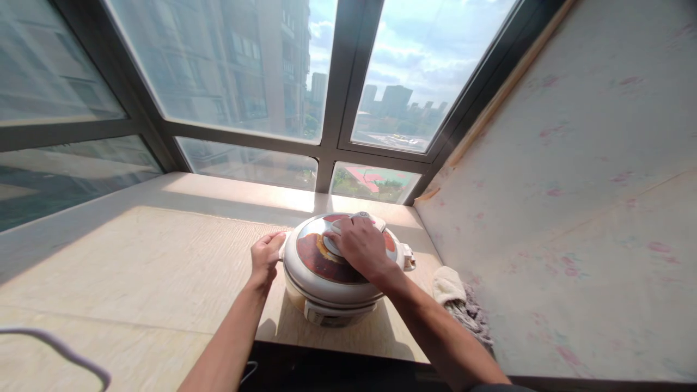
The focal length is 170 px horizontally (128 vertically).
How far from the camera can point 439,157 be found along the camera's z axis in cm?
75.6

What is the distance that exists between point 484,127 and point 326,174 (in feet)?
2.183

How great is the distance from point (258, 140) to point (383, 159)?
23.65 inches

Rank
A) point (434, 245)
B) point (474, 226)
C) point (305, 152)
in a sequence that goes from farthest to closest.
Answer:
1. point (305, 152)
2. point (434, 245)
3. point (474, 226)

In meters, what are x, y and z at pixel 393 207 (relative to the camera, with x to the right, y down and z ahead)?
(0.264, 0.079, 0.928)

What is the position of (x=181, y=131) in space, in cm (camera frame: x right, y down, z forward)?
(-79.6, -42.3, 82.4)

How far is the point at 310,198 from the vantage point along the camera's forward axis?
0.879 metres

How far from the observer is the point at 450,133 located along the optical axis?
0.682m

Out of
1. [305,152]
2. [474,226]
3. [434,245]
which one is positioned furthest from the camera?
[305,152]

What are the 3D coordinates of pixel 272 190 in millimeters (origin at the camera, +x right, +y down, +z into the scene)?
(-398, -43, 929)

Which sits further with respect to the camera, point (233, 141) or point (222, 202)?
point (233, 141)

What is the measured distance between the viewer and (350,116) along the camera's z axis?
26.76 inches

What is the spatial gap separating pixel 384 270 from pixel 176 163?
123.4cm

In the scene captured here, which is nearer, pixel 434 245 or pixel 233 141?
pixel 434 245

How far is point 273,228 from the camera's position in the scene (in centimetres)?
66.6

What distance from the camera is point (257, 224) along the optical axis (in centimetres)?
67.3

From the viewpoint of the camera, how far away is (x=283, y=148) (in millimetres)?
818

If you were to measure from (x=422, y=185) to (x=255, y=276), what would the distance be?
2.745 ft

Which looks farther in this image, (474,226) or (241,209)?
(241,209)

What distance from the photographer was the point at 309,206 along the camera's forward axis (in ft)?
2.611

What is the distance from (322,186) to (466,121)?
72.2cm

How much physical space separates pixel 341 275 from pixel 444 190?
0.653 meters

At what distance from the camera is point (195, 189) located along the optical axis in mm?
824
